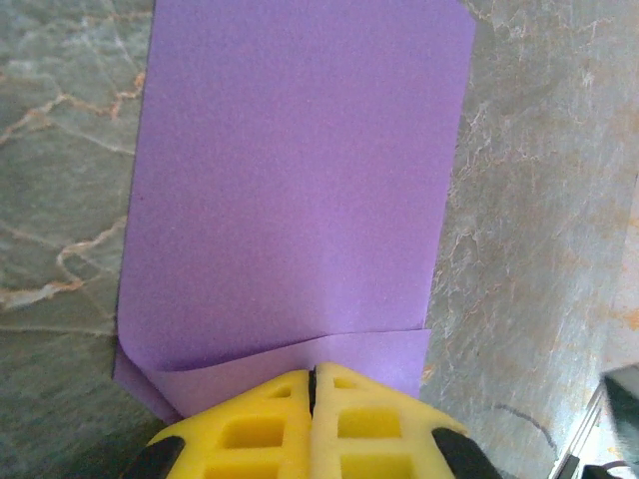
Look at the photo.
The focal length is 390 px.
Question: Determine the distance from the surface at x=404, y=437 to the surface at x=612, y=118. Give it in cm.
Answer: 37.8 cm

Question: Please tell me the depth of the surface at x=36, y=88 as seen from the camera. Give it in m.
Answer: 0.049 m

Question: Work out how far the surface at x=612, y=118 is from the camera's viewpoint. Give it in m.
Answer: 0.326 m

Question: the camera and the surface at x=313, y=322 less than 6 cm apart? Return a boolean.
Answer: false

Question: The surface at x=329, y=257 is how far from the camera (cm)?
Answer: 9.5 cm

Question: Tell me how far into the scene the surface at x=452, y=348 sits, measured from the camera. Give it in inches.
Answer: 6.2 in

